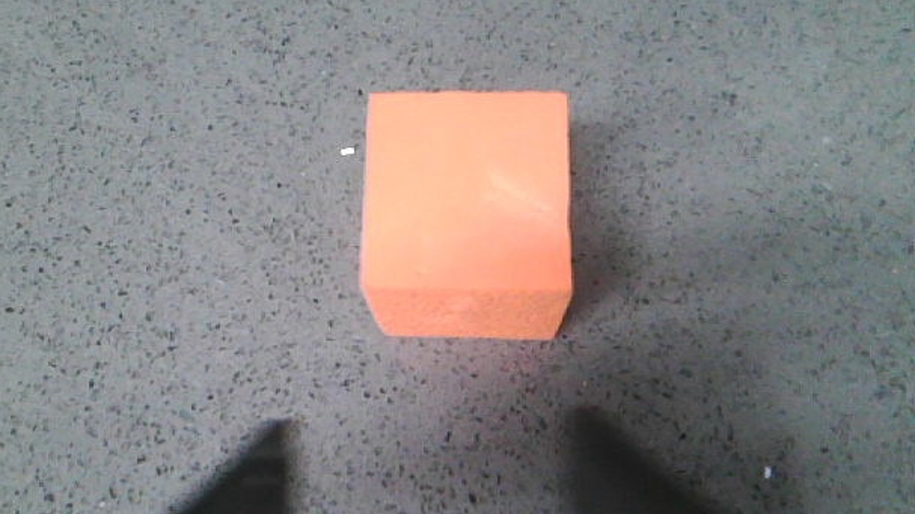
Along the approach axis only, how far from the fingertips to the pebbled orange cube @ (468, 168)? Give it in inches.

Close to 4.5 in.

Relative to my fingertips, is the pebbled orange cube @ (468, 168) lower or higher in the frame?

The pebbled orange cube @ (468, 168) is higher in the frame.

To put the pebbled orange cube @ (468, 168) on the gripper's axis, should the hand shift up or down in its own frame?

Shift up.

